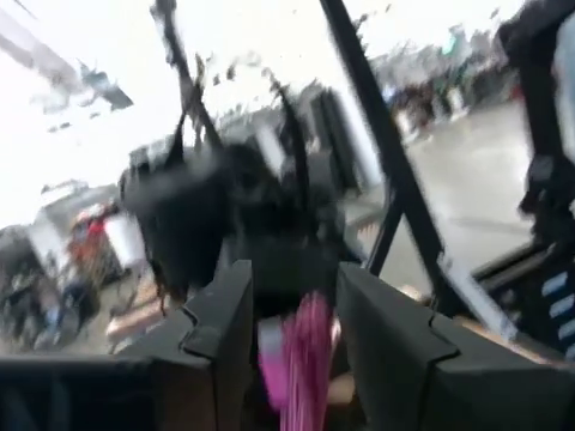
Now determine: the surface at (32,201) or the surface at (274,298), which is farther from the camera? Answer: The surface at (32,201)
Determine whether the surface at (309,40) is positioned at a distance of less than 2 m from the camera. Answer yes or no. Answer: No
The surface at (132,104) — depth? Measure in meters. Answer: 4.43 m
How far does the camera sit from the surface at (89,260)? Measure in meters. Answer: 4.68 m
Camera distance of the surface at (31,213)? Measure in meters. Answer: 4.43 m
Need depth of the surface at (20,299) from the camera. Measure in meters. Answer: 4.51 m
